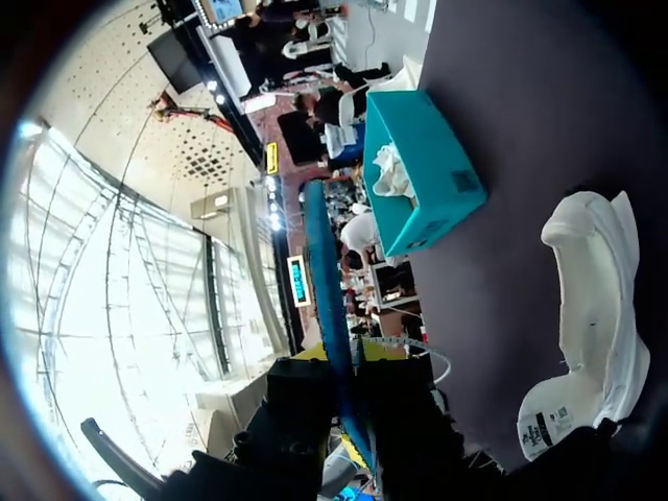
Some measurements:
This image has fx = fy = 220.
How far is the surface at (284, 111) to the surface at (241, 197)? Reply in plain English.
distance from the surface at (284, 111) to the surface at (241, 197) is roughly 10 feet
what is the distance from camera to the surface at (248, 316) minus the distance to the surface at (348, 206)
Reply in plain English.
Taking the surface at (348, 206) as the reference, the surface at (248, 316) is farther away by 4 feet.
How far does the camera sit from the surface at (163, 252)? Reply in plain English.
From the viewpoint of this photo, the surface at (163, 252) is 15 feet away.
